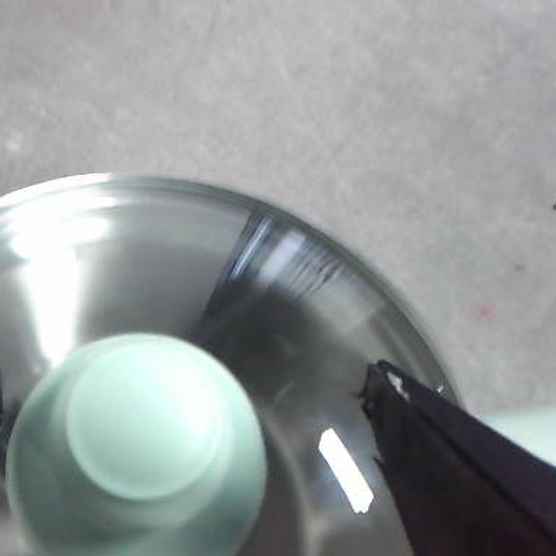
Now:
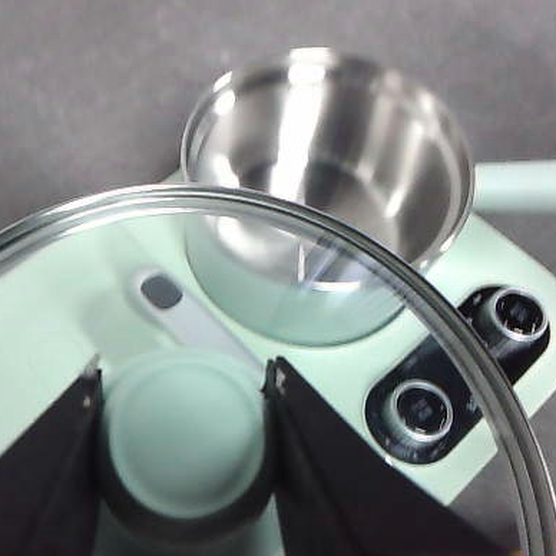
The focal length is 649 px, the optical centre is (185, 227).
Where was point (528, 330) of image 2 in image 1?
out of view
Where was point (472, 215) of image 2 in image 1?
hidden
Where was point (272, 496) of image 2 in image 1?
on the gripper
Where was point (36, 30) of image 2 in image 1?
out of view
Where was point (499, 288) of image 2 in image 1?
out of view
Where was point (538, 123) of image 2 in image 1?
[481, 232]
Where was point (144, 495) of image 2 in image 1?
moved
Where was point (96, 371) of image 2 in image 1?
on the gripper
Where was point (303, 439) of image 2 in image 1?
on the gripper
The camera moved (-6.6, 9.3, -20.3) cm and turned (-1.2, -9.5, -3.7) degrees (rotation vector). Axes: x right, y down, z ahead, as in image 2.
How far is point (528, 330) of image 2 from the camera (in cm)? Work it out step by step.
In image 1: out of view, so can't triangulate
Depth by eye ≈ 37.4 cm
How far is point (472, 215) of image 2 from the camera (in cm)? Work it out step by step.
In image 1: hidden, so can't triangulate
Depth by eye ≈ 43.3 cm
